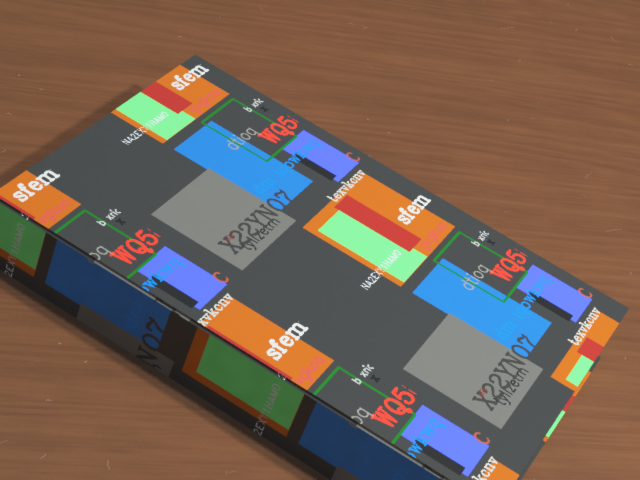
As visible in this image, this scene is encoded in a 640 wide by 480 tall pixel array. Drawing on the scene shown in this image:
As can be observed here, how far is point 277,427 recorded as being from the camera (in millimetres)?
553

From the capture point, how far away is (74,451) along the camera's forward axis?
0.527 meters

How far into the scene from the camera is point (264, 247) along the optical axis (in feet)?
1.939

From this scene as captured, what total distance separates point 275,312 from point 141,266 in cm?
4.8

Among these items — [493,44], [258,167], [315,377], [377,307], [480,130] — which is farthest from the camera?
[493,44]

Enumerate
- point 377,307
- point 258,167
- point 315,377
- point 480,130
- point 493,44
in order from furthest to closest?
1. point 493,44
2. point 480,130
3. point 258,167
4. point 377,307
5. point 315,377

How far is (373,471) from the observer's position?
0.542m

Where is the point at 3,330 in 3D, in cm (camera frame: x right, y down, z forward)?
(-10.6, 3.0, 55.8)

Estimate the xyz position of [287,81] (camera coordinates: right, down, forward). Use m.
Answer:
(-0.014, -0.069, 0.730)

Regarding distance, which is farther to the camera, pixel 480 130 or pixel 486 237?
pixel 480 130

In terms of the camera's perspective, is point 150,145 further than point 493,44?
No

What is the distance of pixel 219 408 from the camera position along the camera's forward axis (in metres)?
0.561

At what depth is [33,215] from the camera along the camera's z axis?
22.25 inches

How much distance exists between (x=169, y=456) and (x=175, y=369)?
0.036 meters

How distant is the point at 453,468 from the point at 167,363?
103 mm

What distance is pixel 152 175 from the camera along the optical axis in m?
0.603

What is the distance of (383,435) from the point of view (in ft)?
1.759

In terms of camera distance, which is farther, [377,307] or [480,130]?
[480,130]

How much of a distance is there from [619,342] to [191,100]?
19.3cm

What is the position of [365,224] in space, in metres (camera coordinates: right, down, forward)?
(0.017, -0.006, 0.620)

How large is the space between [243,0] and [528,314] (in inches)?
9.43

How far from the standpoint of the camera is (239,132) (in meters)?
0.640

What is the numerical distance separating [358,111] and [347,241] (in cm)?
13.3
